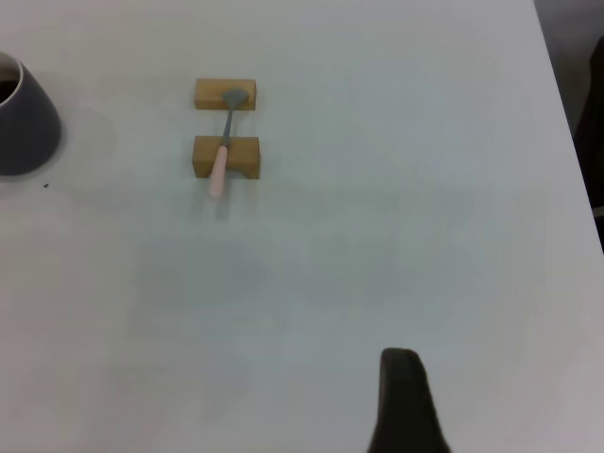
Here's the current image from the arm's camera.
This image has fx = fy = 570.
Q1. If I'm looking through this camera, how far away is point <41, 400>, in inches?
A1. about 17.7 in

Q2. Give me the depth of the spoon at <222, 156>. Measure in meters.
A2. about 0.524 m

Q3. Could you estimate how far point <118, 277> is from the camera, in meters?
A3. about 0.502 m

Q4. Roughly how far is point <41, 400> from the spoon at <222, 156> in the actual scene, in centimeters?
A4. about 25.0 cm

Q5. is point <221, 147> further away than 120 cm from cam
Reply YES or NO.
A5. NO

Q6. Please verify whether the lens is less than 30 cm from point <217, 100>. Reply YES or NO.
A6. NO

